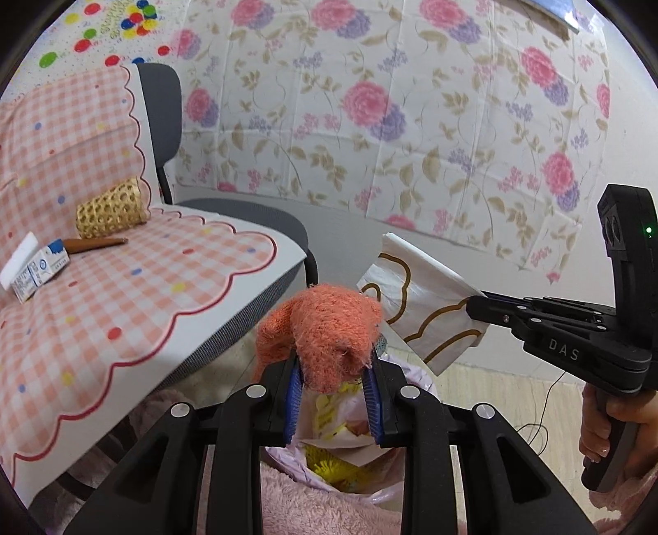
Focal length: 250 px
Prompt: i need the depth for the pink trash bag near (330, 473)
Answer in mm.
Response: 354

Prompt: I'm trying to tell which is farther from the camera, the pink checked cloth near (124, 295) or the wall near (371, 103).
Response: wall

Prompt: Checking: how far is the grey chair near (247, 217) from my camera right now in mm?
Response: 362

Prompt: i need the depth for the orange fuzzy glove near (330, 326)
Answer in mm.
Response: 106

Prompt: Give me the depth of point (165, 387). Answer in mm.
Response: 160

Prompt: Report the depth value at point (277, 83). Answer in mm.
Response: 472

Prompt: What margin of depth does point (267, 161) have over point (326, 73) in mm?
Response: 157

